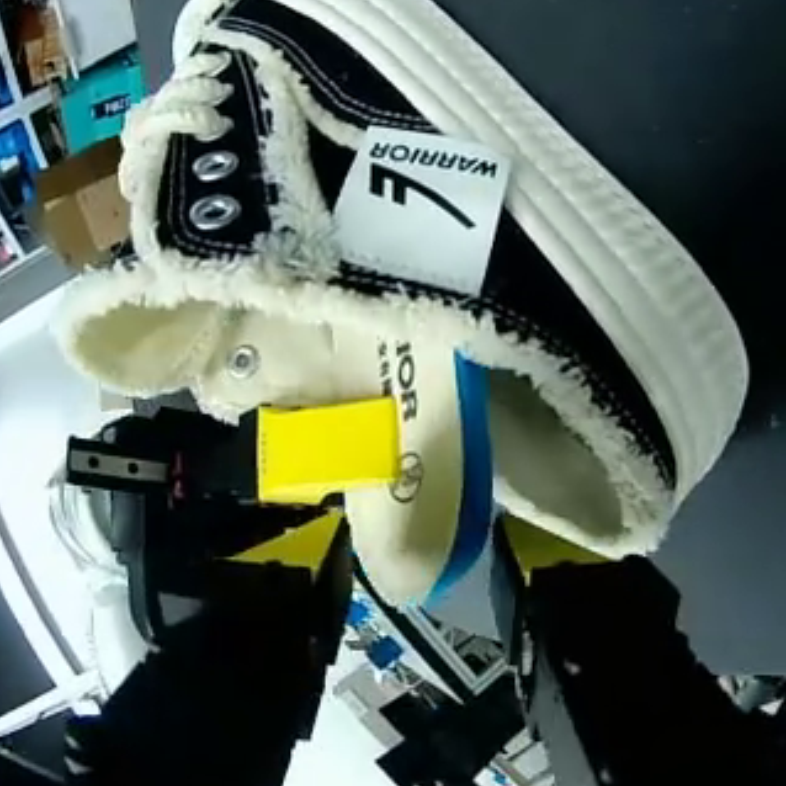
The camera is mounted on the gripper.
For the white tag at (x=417, y=208), is its width over 68 mm? Write 1 for yes and 0 for no.
0
